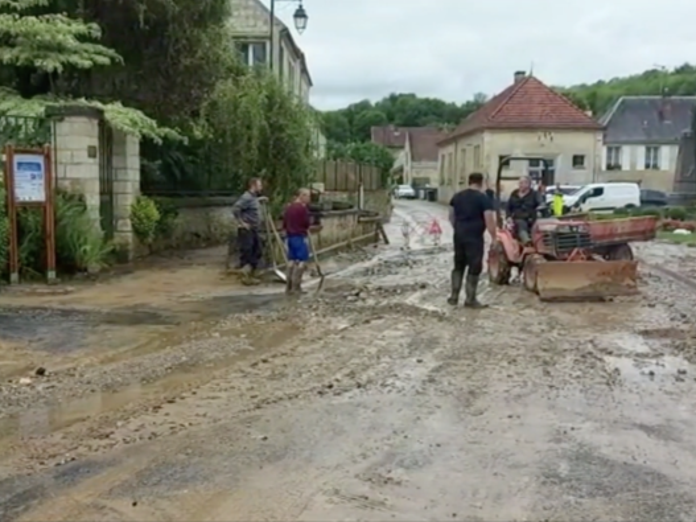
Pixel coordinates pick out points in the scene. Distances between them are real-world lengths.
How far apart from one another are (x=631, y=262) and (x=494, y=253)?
8.46 feet

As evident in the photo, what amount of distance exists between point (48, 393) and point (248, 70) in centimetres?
1718

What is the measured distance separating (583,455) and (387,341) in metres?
4.48

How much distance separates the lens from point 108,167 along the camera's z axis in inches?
723

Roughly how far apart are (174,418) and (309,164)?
17310 millimetres

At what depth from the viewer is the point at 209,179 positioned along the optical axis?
24260 mm

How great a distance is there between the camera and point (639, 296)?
14.9 metres

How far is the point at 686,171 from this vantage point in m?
62.1

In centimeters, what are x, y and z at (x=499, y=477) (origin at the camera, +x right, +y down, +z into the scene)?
(91, 129, 573)

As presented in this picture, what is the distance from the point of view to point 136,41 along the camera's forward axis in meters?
20.3

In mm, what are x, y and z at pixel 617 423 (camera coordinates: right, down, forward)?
(1999, 1206, 7136)

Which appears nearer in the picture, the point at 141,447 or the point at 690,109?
the point at 141,447

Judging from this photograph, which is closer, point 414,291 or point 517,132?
point 414,291

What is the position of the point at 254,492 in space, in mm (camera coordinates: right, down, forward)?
(-528, 1302, 5364)

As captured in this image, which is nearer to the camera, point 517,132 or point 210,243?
point 210,243

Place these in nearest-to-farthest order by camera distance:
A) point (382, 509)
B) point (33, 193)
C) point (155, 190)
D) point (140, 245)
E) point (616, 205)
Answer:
point (382, 509) → point (33, 193) → point (140, 245) → point (155, 190) → point (616, 205)

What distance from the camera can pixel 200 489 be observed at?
5.40 meters

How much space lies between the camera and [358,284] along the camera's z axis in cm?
1634

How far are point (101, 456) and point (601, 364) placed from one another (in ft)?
17.6

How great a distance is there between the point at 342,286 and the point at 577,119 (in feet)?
138

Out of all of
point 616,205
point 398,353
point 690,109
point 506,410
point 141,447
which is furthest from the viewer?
point 690,109

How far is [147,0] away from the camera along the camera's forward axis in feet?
62.9

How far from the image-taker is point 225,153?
22821mm
